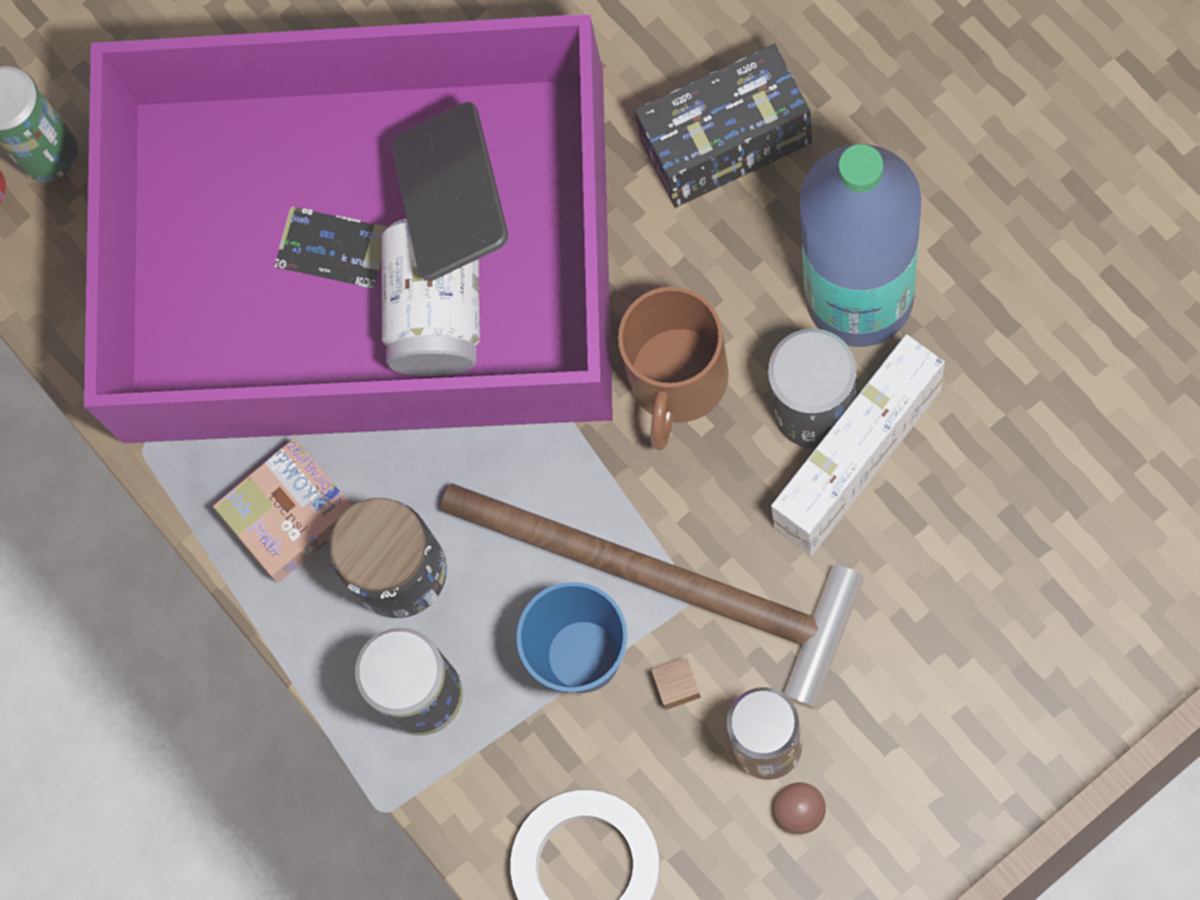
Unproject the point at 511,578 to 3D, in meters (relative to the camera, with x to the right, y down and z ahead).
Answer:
(-0.070, 0.102, 2.219)

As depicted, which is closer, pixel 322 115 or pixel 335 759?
pixel 322 115

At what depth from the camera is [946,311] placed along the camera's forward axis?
2240 mm

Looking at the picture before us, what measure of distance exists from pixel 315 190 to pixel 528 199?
0.583 feet

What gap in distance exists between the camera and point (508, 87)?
2315mm

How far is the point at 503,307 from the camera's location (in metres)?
2.270

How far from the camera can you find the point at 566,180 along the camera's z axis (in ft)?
7.519

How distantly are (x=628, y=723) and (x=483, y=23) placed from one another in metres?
0.563

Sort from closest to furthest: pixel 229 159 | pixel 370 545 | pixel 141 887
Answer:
pixel 370 545, pixel 229 159, pixel 141 887

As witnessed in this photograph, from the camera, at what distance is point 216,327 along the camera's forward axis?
2288mm

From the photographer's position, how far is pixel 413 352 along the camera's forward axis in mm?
2192

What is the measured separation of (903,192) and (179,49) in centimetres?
61.2

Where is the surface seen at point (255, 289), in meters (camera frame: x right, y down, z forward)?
(-0.283, -0.132, 2.293)

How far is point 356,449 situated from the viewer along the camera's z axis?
2255mm

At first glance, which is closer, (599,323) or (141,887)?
(599,323)

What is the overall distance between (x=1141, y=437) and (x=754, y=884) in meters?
0.465

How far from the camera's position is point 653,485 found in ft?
7.307
